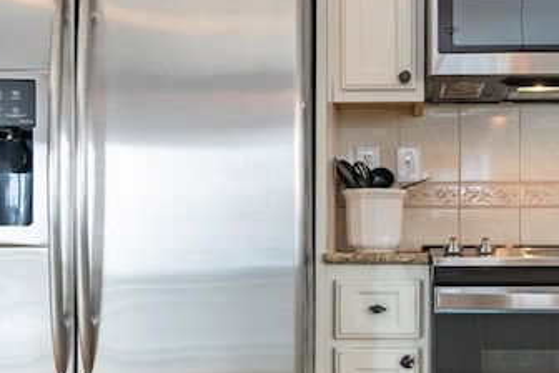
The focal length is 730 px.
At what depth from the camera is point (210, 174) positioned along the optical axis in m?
1.63

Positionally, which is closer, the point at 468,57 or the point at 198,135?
the point at 198,135

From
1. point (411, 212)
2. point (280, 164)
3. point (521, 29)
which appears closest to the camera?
point (280, 164)

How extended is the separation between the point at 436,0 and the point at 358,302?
0.85 m

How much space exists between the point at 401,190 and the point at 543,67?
52 cm

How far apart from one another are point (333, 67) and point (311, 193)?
1.48 ft

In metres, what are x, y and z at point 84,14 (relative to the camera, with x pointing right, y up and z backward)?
(-0.42, 0.37, -1.67)

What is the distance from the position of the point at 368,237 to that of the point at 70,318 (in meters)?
0.83

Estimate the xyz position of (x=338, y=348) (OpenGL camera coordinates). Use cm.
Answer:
(15, -42, -186)

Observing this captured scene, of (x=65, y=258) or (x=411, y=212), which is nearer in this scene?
(x=65, y=258)

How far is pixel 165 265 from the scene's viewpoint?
1636 millimetres

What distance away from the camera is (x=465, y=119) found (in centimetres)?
239

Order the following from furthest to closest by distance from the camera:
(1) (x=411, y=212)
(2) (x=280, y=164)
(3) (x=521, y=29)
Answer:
(1) (x=411, y=212) > (3) (x=521, y=29) > (2) (x=280, y=164)

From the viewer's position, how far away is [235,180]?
64.0 inches

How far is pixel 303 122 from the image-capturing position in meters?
1.66

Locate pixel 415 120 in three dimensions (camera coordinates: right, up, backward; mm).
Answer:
(449, 218, -2405)

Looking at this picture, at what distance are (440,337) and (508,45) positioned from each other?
0.83 metres

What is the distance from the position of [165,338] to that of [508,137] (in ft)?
4.39

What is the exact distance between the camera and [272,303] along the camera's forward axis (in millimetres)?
1608

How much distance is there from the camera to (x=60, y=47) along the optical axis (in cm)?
166

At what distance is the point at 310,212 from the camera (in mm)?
1773

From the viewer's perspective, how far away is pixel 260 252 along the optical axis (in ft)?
5.29

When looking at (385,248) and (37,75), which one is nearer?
(37,75)
